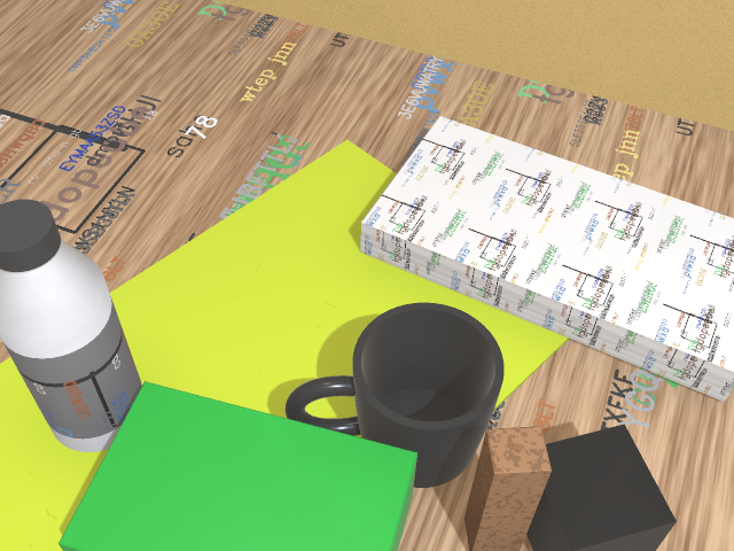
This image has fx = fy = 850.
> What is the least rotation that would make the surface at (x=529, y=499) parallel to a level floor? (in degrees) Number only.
90
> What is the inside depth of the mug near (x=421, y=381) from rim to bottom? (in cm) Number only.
7
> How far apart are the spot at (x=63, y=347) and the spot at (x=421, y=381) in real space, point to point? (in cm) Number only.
19
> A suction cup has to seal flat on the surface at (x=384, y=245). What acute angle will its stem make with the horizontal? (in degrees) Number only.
0
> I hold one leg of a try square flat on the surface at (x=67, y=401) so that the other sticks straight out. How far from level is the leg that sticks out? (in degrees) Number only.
0
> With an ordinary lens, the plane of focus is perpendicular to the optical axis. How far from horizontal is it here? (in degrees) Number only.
40
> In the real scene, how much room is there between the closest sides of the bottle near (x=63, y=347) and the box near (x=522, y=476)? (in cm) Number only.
18
